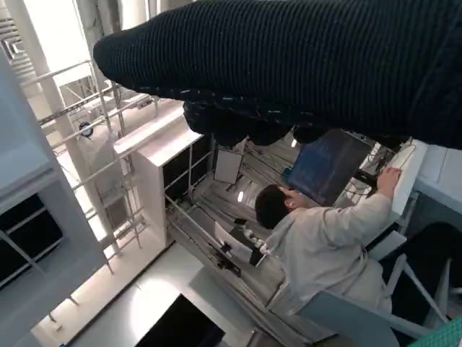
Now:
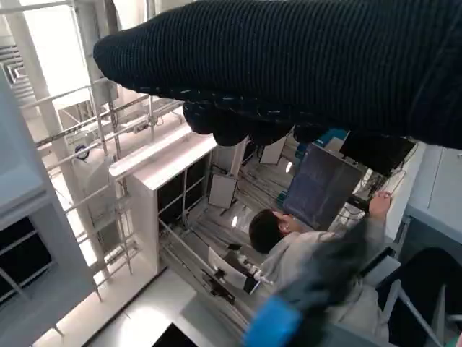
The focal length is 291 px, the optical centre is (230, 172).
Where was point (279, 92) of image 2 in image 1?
on the gripper
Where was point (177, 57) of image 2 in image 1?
on the gripper
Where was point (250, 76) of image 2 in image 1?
on the gripper
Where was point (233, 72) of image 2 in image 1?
on the gripper
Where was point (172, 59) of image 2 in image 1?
on the gripper
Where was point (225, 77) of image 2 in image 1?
on the gripper
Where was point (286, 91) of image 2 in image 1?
on the gripper
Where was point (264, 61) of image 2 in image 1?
on the gripper
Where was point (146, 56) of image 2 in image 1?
on the gripper
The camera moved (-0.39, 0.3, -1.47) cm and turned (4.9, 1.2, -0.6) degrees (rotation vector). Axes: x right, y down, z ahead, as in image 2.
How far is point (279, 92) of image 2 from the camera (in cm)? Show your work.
Same point in image 1: it moves with the camera, so can't triangulate
Estimated depth: about 6.1 cm
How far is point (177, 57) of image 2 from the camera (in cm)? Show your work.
Same point in image 1: it moves with the camera, so can't triangulate
Estimated depth: about 6.8 cm
